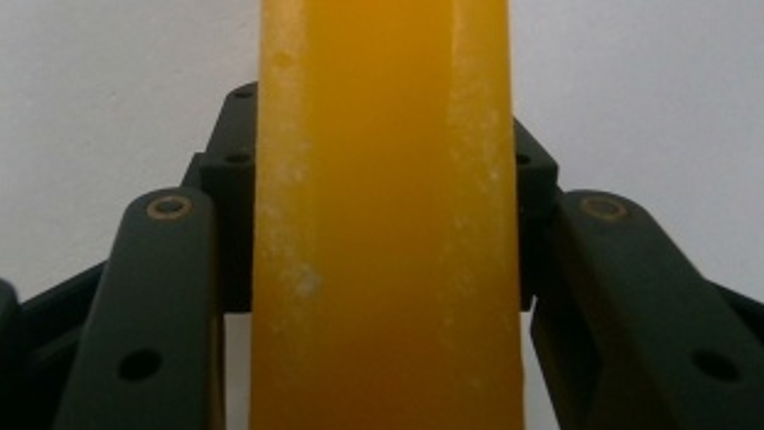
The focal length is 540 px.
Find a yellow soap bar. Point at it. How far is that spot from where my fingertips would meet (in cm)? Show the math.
Where the fingertips would meet: at (369, 147), depth ≈ 11.2 cm
Yellow soap bar: at (389, 345), depth ≈ 6.7 cm
Ahead = object depth − fingertip depth = 6.7 − 11.2 = -4.5 cm
Right of the fingertips ≈ -0.1 cm
Down from the fingertips ≈ 2.4 cm
Straight-line distance = √(ahead² + right² + down²) = √((-4.5)² + (-0.1)² + 2.4²) = 5.1 cm
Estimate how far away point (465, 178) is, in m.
0.070
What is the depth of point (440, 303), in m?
0.068
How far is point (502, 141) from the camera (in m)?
0.072
